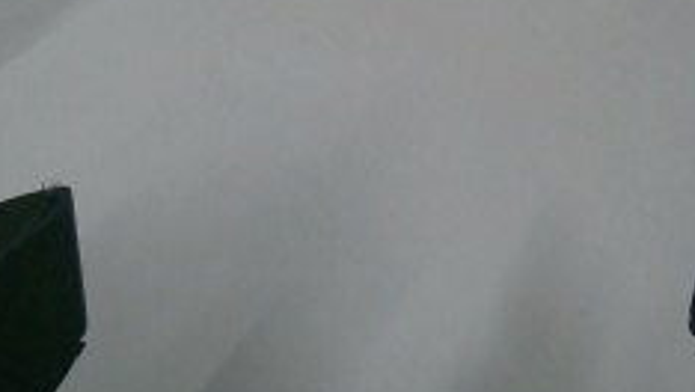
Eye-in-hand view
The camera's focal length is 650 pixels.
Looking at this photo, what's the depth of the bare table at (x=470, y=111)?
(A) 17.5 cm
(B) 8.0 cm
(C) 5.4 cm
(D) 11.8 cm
(A) 17.5 cm
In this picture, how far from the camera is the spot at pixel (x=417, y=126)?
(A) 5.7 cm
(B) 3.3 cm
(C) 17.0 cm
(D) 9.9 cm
(C) 17.0 cm
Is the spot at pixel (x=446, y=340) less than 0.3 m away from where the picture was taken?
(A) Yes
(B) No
(A) Yes
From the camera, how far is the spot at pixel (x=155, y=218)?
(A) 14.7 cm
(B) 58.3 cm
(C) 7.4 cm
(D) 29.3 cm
(A) 14.7 cm
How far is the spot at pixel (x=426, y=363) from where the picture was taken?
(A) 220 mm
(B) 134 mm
(B) 134 mm
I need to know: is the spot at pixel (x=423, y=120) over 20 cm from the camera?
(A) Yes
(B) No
(B) No
